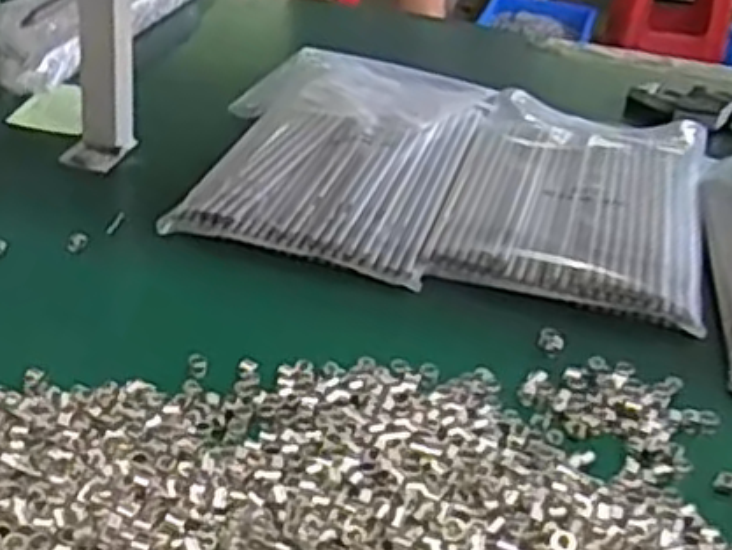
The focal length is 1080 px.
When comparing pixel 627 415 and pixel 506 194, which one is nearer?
pixel 627 415

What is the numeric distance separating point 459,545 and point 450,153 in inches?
17.37

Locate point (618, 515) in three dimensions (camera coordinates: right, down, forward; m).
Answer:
(0.121, 0.115, 0.521)

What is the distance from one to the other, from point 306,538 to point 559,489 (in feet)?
0.446

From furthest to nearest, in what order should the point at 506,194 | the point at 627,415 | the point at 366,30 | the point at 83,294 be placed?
1. the point at 366,30
2. the point at 506,194
3. the point at 83,294
4. the point at 627,415

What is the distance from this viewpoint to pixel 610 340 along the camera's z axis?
68.4 cm

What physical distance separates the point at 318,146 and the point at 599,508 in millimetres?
411

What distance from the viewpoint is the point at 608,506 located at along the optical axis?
0.526m

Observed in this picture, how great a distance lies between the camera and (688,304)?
0.720 meters

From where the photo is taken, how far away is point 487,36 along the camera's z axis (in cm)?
214.9

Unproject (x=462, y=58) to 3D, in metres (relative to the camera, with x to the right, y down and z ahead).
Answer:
(0.193, -0.432, 2.161)

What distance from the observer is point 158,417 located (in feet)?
1.828

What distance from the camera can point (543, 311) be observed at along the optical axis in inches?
27.81

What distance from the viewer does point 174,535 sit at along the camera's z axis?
46.9 centimetres

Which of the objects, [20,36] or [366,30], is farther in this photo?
[366,30]

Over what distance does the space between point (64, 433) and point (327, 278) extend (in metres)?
0.237

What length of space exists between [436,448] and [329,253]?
20.9 centimetres

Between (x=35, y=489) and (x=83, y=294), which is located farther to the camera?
(x=83, y=294)

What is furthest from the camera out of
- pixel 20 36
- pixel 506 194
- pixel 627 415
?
pixel 20 36

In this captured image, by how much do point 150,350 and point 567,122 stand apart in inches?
19.40

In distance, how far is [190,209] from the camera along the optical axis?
75.9 centimetres

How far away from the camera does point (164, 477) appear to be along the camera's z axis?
1.681 ft

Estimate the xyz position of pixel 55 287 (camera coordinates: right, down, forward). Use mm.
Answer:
(-201, 8, 687)
